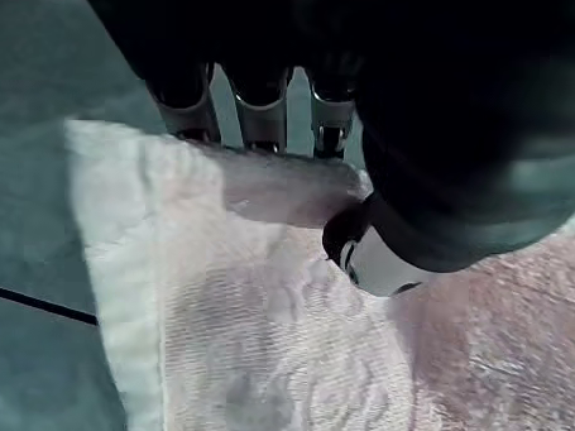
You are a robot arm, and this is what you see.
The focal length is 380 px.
Where along the depth axis is the surface at [300, 202], counting from the camera? Round it. Tell me briefly.
The camera sees the surface at [300, 202] at a depth of 15 cm.

Depth of the surface at [335, 412] from the viewer? Round it. Tell me briefly.
Seen from the camera, the surface at [335, 412] lies at a depth of 13 cm.

Depth estimate for the surface at [191, 157], please. Round it. Tell me briefly.
Relative to the camera, the surface at [191, 157] sits at a depth of 15 cm.

